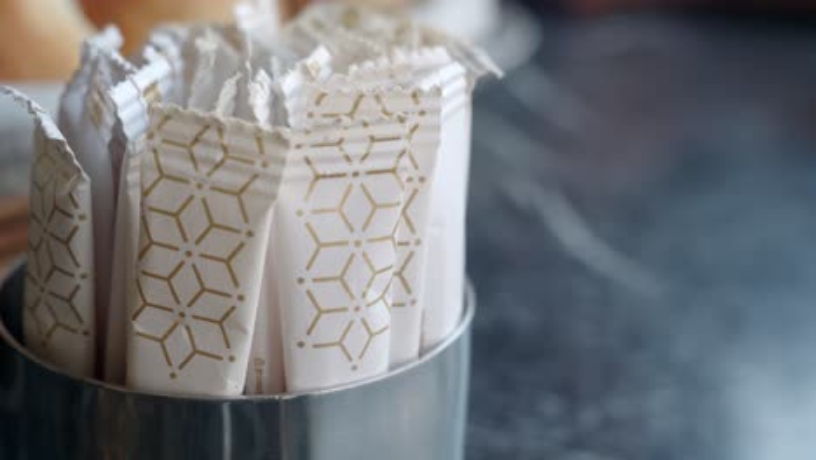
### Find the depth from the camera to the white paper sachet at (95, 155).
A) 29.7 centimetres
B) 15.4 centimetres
A)

